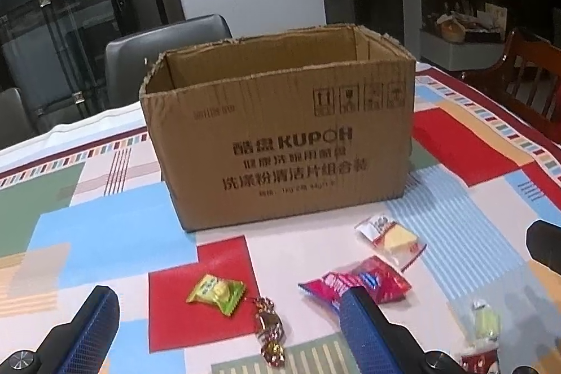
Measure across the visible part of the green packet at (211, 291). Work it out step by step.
Physical size ≈ 4.0 cm
Opposite edges: (195, 285), (240, 301)
Size in the image = √((240 - 195)² + (301 - 285)²) = 48 px
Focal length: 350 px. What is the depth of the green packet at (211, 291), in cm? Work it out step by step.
Distance from the camera = focal length × physical size / size in the image = 350 × 4.0 / 48 = 29.2 cm
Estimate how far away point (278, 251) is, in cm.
30.9
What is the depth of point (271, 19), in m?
1.302
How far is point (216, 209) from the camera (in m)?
0.330
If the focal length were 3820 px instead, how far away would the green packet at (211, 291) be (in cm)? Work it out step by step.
Distance from the camera = focal length × physical size / size in the image = 3820 × 4.0 / 48 = 318.3 cm
